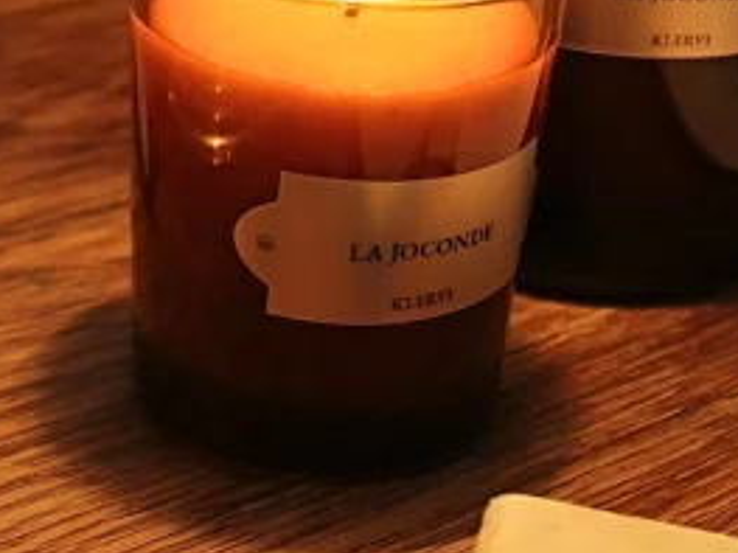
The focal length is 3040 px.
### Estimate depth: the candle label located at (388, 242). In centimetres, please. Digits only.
49.1

